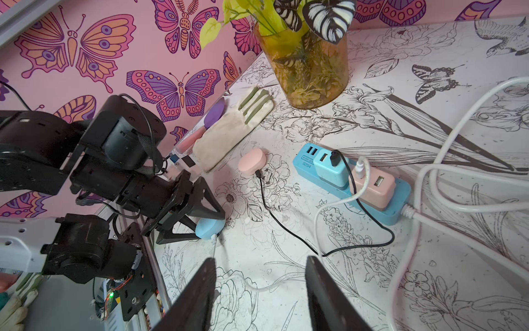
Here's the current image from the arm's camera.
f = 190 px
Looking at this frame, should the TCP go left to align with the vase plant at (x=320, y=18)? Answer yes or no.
no

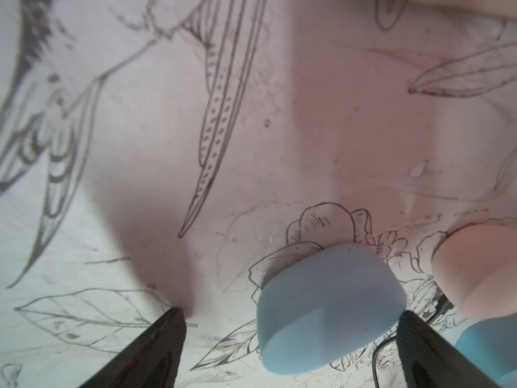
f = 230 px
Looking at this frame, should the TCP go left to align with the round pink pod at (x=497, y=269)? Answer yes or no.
no

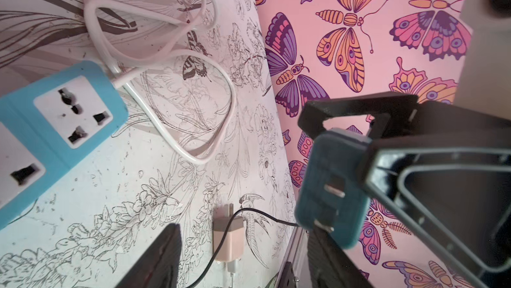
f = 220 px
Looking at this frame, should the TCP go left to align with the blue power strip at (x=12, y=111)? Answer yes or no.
yes

